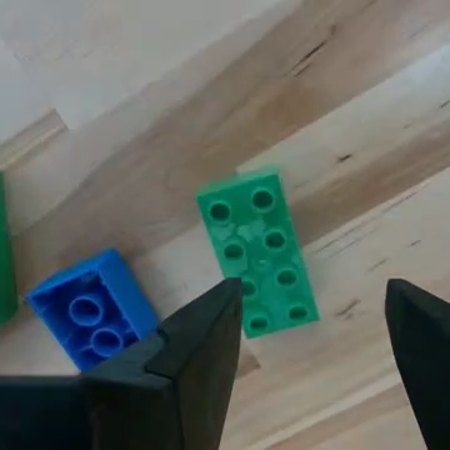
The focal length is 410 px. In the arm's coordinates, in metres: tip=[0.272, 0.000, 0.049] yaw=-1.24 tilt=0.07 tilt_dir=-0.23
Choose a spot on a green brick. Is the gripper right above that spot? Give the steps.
Green brick: at (258, 251)
Going straight down, the gripper lands at: (302, 232)
Gap right in the picture ≈ -0.019 m
Gap up in the picture ≈ -0.002 m
Picture right, in the arm's axes = (cos(yaw), sin(yaw)) = (cos(-1.24), sin(-1.24)) = (0.325, -0.946)
Picture up, in the arm's axes = (-sin(yaw), cos(yaw)) = (0.946, 0.325)
Move = gap right * picture right + gap up * picture up = -0.019 * (0.325, -0.946) + (-0.002) * (0.946, 0.325) = (-0.008, 0.017) m
New position = tip + move = (0.272, 0.000) + (-0.008, 0.017) = (0.264, 0.017) m
Distance to move = sqrt((-0.008)^2 + 0.017^2) = 0.019 m
Lined up (within 0.02 m)? 0.019 < 0.02, so yes
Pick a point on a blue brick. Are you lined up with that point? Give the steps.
Blue brick: at (93, 309)
Going straight down, the gripper lands at: (302, 232)
Gap right in the picture ≈ -0.084 m
Gap up in the picture ≈ -0.026 m
Picture right, in the arm's axes = (cos(yaw), sin(yaw)) = (cos(-1.24), sin(-1.24)) = (0.325, -0.946)
Picture up, in the arm's axes = (-sin(yaw), cos(yaw)) = (0.946, 0.325)
Move = gap right * picture right + gap up * picture up = -0.084 * (0.325, -0.946) + (-0.026) * (0.946, 0.325) = (-0.052, 0.071) m
New position = tip + move = (0.272, 0.000) + (-0.052, 0.071) = (0.220, 0.071) m
Distance to move = sqrt((-0.052)^2 + 0.071^2) = 0.088 m
Lined up (within 0.02 m)? 0.088 >= 0.02, so no
